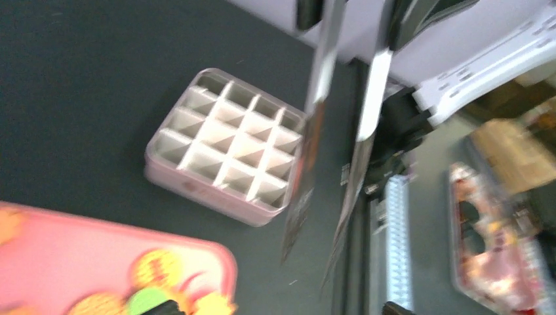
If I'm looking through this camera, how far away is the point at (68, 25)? 17.0 inches
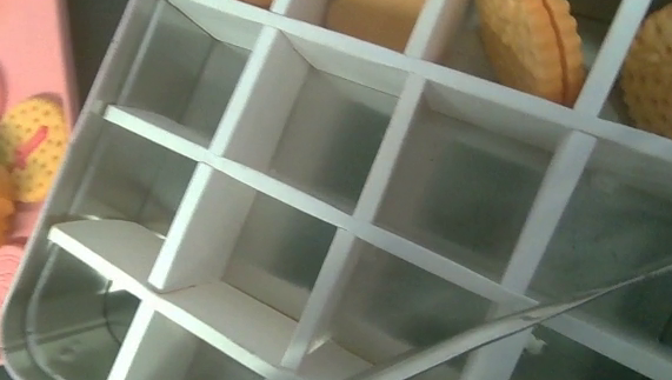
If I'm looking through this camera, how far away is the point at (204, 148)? 5.9 inches
